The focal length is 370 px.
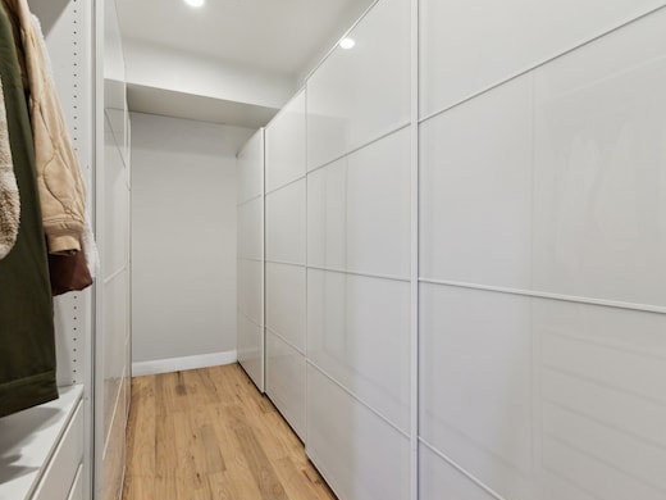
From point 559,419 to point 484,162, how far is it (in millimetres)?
645

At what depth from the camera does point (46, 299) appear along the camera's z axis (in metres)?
0.60

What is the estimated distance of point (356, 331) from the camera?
1.61 meters

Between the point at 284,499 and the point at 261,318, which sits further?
the point at 261,318

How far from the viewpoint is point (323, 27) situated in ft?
8.48

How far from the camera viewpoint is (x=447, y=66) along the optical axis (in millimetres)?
1127

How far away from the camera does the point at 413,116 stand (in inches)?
49.4

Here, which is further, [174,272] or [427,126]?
[174,272]

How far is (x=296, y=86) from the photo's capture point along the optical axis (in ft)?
10.7

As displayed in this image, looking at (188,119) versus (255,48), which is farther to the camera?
(188,119)

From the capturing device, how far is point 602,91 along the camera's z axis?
75 cm

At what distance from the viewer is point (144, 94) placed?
2.85m

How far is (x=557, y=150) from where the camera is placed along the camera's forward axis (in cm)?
83

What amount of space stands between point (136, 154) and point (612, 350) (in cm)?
364

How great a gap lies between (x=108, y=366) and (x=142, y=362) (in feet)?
7.91

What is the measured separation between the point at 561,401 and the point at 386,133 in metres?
1.01

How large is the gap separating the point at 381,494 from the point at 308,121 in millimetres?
1826

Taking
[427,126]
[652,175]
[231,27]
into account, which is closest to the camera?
[652,175]

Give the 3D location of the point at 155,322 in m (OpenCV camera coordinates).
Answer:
(-1.67, 0.68, 3.39)

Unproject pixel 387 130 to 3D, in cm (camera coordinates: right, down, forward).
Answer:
(20, -45, 139)

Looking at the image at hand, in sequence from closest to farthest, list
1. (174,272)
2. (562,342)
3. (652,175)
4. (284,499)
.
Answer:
(652,175) → (562,342) → (284,499) → (174,272)

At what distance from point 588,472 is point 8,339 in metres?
1.11

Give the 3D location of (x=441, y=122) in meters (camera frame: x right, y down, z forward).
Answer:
(0.33, -0.40, 1.16)
